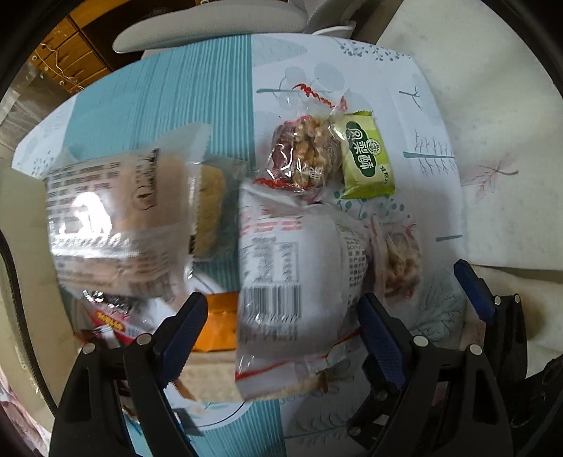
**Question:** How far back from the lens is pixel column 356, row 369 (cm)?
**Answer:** The depth is 16 centimetres.

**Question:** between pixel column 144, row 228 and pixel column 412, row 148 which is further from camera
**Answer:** The more distant is pixel column 412, row 148.

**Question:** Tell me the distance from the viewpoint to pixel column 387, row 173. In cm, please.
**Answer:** It's 14 centimetres away.

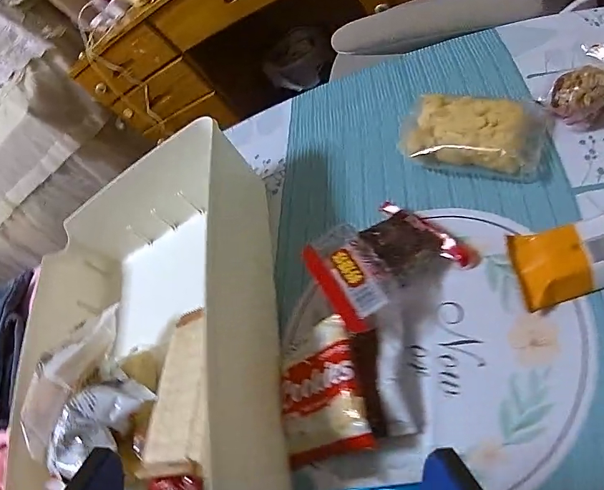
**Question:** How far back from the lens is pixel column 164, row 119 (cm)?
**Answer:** The depth is 130 centimetres.

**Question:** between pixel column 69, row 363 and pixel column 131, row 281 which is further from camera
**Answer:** The more distant is pixel column 131, row 281.

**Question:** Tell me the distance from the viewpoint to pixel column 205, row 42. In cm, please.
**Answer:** It's 120 centimetres away.

